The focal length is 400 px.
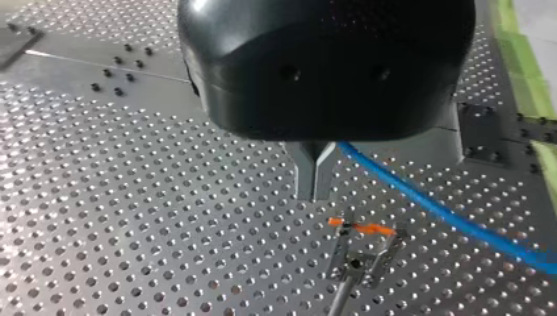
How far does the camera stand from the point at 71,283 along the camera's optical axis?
33.6 cm

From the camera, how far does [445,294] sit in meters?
0.357

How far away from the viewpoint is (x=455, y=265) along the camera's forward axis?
1.229 feet

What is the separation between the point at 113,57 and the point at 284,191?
0.316 metres

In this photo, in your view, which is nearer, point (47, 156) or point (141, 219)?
point (141, 219)

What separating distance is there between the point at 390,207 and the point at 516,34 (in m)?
0.446

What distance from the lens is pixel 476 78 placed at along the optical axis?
0.564 metres

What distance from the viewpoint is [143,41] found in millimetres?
571

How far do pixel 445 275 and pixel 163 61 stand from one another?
17.05 inches

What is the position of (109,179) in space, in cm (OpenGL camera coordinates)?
(-17.7, -0.9, -40.8)

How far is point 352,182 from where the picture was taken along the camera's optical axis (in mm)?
427

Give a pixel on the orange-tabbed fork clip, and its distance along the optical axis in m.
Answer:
(360, 260), 0.234 m

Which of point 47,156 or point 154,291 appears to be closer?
point 154,291

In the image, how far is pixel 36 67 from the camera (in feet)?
1.694

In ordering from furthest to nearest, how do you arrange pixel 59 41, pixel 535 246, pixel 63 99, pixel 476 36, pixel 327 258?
1. pixel 476 36
2. pixel 59 41
3. pixel 63 99
4. pixel 535 246
5. pixel 327 258

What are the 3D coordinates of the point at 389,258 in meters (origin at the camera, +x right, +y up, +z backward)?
(0.057, -0.047, -0.216)

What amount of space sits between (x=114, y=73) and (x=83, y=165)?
158 millimetres

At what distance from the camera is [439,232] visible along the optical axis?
39.3cm
